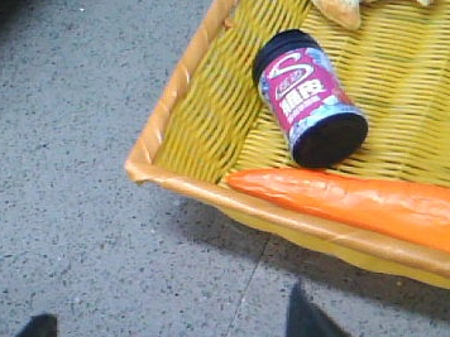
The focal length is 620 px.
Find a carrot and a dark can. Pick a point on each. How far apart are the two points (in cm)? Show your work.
Carrot: pixel (437, 217), depth: about 31.8 cm
Dark can: pixel (322, 124), depth: about 35.2 cm
Gap in the image plane: about 7.1 cm
Depth gap = 35.2 - 31.8 = 3.4 cm
Total distance = sqrt(gap in the image plane^2 + depth gap^2) = sqrt(7.1^2 + 3.4^2) = 7.9 cm
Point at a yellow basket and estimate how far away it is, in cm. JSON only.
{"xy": [426, 70], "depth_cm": 43.8}
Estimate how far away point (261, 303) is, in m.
0.34
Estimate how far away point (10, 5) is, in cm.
51.8
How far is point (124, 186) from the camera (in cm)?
39.9
